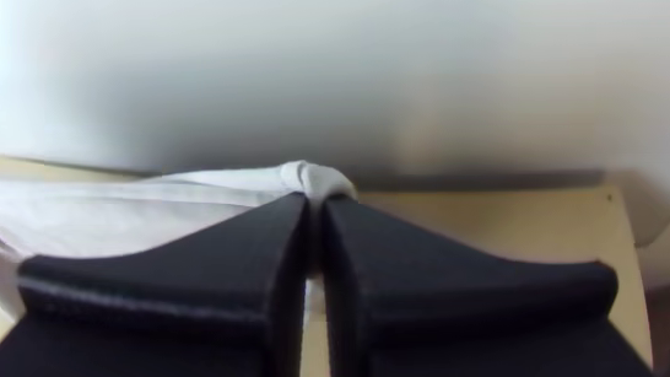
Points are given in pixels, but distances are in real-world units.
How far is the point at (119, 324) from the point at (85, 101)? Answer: About 60.1 centimetres
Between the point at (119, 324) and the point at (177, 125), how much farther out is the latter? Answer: About 50.9 centimetres
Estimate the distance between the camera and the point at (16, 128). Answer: About 60.1 centimetres
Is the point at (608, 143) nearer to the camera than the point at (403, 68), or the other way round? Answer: The point at (403, 68)
